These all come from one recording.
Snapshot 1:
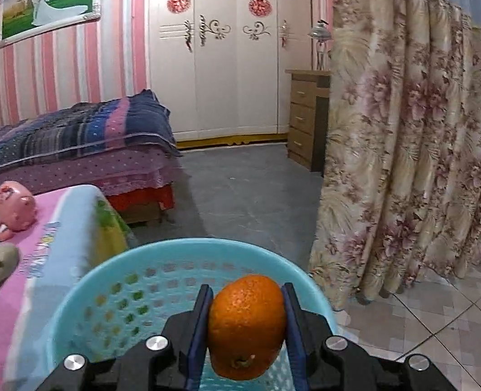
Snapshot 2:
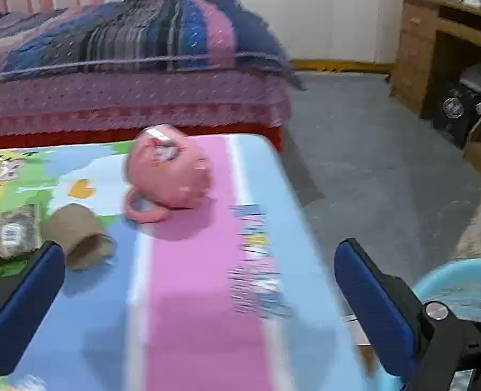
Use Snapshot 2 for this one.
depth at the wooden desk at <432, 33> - 146.7 cm.
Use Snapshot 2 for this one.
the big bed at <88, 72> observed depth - 93.8 cm.
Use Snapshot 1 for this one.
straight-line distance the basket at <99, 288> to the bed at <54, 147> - 102.0 cm.
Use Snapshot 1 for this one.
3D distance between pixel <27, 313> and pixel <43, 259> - 9.7 cm.
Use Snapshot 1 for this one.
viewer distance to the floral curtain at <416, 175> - 63.9 cm.
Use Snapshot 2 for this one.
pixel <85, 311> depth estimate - 24.3 cm.
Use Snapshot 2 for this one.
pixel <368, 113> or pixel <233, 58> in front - Pixel <233, 58>.
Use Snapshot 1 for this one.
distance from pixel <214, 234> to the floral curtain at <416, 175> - 88.8 cm.
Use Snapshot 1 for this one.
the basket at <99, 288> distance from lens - 25.4 cm.
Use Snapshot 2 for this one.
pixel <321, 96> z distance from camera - 197.9 cm.
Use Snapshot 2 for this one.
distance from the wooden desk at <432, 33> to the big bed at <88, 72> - 175.6 cm.
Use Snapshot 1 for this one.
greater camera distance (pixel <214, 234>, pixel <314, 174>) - Pixel <314, 174>.
